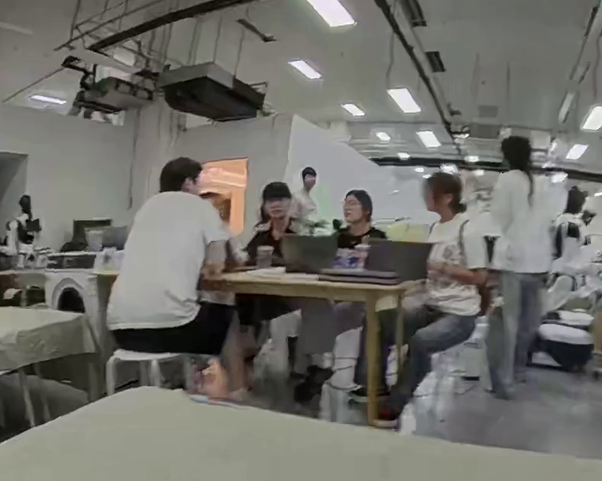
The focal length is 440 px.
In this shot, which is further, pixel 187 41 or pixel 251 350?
pixel 187 41

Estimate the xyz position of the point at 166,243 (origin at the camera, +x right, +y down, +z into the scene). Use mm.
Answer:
(-541, -6, 1752)

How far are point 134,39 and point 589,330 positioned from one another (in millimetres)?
7865

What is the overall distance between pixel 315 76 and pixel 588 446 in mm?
7844

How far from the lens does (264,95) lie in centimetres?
771.8

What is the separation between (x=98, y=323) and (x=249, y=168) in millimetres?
5379

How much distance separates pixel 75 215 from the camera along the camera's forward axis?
6.870m

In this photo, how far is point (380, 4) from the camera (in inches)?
174.19

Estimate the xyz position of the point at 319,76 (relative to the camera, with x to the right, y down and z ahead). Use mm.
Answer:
(204, -3138, 8199)

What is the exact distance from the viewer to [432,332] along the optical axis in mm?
1971

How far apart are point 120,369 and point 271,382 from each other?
1196 mm

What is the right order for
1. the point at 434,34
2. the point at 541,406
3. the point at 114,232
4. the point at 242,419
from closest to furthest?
1. the point at 242,419
2. the point at 541,406
3. the point at 114,232
4. the point at 434,34

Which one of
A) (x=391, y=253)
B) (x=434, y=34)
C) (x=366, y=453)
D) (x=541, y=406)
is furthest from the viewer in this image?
(x=434, y=34)

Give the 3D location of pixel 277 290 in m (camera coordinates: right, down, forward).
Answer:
(-0.101, 0.206, 1.847)

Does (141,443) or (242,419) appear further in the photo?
(242,419)

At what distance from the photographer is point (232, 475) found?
741 mm

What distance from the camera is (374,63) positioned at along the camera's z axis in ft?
24.837

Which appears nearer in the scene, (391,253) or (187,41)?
(391,253)

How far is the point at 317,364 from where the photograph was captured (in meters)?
2.418

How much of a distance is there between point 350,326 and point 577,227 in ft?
6.736

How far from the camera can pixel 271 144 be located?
735.2 centimetres

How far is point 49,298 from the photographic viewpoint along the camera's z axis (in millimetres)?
2666

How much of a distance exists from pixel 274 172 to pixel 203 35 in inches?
116.77
